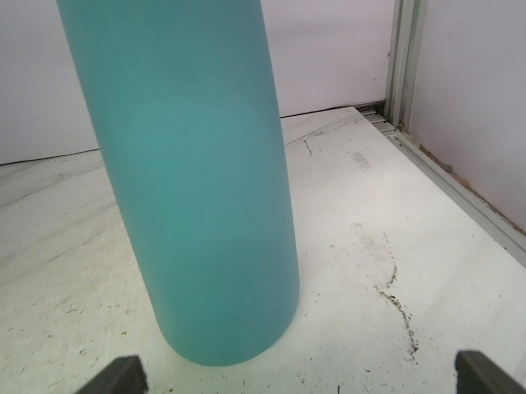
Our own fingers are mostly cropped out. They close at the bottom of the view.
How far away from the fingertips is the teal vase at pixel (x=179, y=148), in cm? 8.4 cm away.
